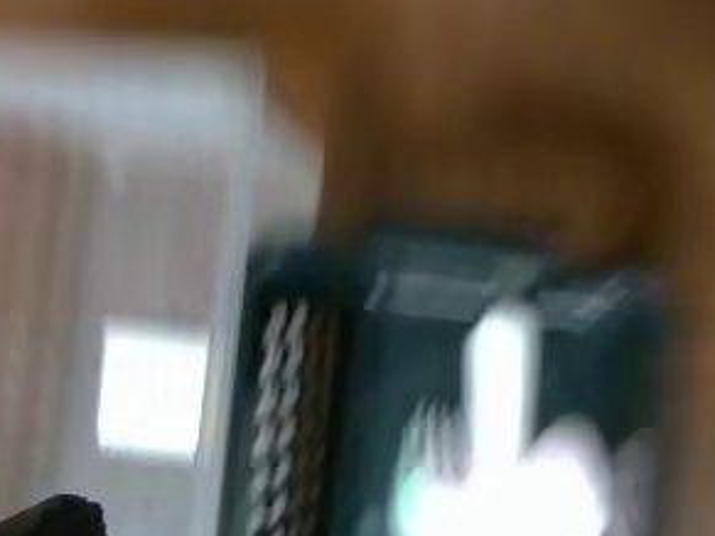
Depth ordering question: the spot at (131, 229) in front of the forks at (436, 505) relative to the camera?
No.
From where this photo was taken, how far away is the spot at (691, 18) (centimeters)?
Depth: 29.6 centimeters.
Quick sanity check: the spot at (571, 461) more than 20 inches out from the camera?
No.
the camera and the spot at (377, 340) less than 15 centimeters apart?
No.
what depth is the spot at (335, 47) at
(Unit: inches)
It's 13.3 inches away.
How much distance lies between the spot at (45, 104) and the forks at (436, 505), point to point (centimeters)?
Looks like 24.3 centimeters.
